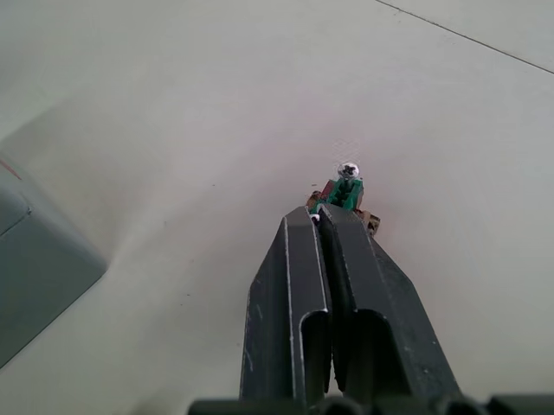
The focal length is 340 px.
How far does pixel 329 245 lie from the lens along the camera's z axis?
0.07 metres

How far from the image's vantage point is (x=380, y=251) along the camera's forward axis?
0.232 feet

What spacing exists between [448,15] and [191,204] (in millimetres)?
166

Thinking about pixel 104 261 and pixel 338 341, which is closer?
pixel 338 341

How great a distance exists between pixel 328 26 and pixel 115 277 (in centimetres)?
16.8

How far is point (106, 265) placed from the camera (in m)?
0.12

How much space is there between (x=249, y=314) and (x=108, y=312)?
7.6 cm

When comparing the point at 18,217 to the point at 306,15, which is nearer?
the point at 18,217

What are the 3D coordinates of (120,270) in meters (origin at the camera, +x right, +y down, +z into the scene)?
(-0.057, 0.024, 0.123)

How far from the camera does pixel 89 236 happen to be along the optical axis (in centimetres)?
13.3

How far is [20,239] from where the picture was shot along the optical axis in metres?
0.09

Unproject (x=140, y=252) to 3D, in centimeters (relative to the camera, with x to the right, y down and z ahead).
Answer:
(-5.0, 1.8, 12.6)

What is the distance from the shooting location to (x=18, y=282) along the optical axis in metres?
0.10

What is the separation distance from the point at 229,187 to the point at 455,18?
0.15 m

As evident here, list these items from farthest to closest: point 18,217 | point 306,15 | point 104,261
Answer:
point 306,15 > point 104,261 > point 18,217

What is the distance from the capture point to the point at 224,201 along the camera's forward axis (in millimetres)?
133

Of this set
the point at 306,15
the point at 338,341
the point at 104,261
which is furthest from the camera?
the point at 306,15

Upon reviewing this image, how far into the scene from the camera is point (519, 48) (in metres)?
0.16

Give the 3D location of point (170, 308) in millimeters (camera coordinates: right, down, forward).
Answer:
(-35, 35, 112)

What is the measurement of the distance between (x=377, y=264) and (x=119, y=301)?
92mm

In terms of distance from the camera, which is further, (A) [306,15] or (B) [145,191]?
(A) [306,15]

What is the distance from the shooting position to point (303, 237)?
7.3cm
